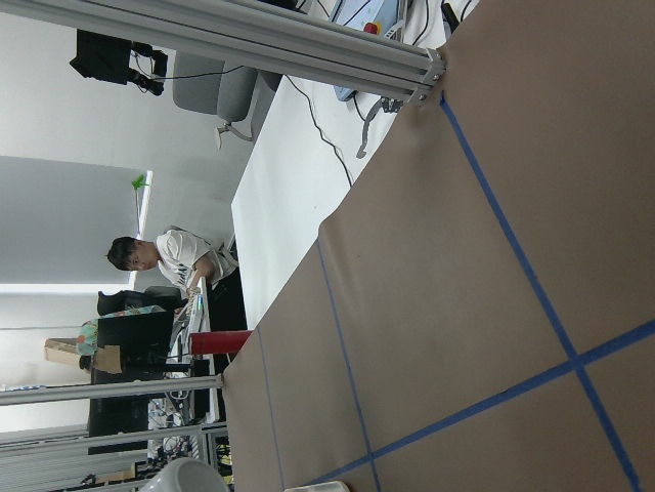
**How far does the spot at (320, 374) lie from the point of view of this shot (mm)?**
876 millimeters

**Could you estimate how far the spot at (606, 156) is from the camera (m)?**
0.404 meters

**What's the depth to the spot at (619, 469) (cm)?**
38.3 centimeters

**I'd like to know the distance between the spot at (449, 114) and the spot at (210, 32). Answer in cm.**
29.4 centimeters

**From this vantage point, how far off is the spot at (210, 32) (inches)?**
19.0 inches

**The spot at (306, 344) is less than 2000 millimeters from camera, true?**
yes

